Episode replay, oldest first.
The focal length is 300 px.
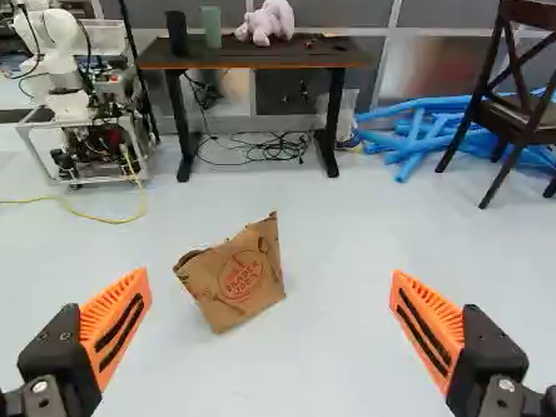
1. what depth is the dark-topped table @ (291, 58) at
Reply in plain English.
It's roughly 140 centimeters from the lens.
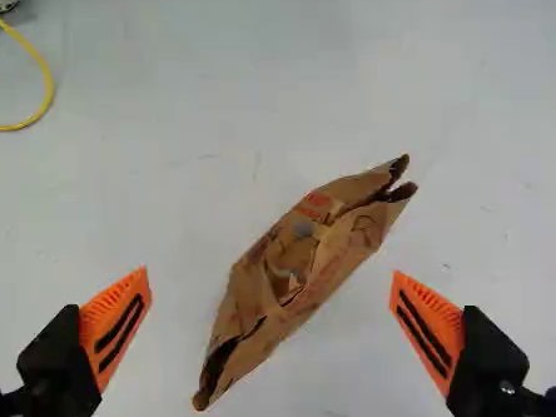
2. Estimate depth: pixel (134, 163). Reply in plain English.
Looks like 69 centimeters.
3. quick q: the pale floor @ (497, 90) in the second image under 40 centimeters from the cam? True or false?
false
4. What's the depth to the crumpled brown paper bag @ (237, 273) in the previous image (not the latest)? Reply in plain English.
99 centimeters, roughly.
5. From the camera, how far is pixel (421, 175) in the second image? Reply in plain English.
It's 69 centimeters away.
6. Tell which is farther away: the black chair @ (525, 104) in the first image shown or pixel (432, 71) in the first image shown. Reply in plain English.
The more distant is pixel (432, 71) in the first image shown.
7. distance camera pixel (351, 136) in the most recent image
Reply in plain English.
Close to 70 centimeters.
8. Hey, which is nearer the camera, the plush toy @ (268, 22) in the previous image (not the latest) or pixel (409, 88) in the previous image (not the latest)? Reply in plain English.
Should be the plush toy @ (268, 22) in the previous image (not the latest).
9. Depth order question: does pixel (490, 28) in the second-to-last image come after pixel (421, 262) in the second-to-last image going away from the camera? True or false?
true
